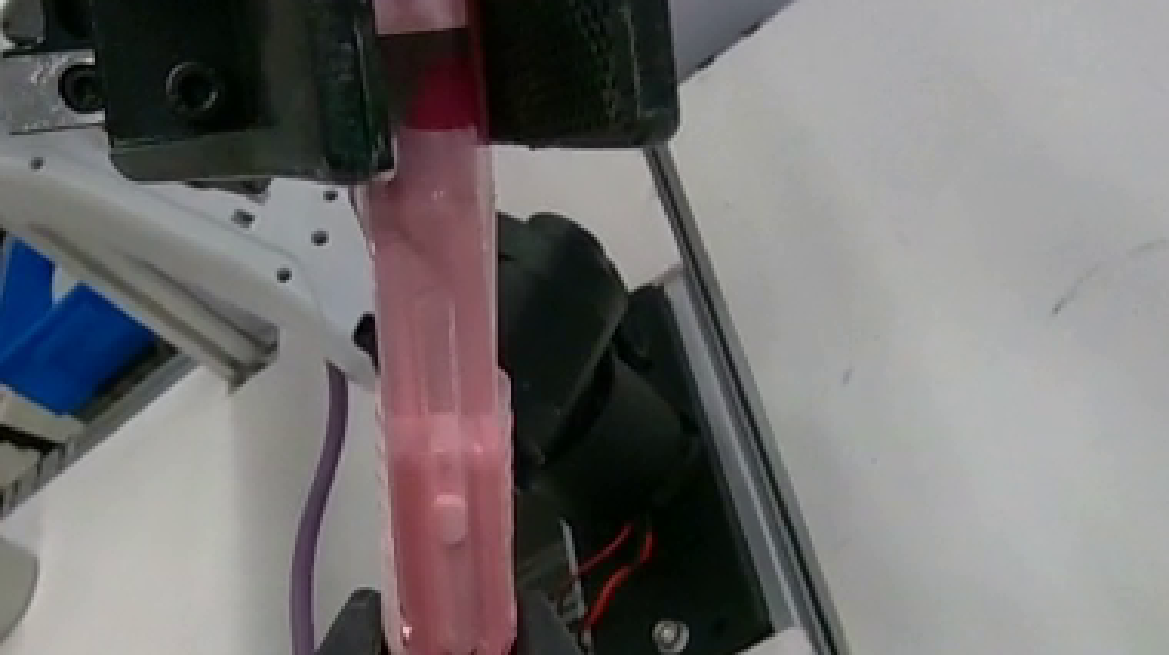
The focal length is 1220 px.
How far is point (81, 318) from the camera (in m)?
1.022
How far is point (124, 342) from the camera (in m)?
1.047
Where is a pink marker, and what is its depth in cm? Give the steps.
Location: (432, 210)
Edges: (375, 275), (495, 267)
Size in the image = √((495 − 375)² + (275 − 267)²) = 120 px
Real size ≈ 1.1 cm
Distance from the camera = focal length × real size ÷ size in the image = 1220 × 1.1 ÷ 120 = 11.2 cm
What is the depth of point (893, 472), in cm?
43.9
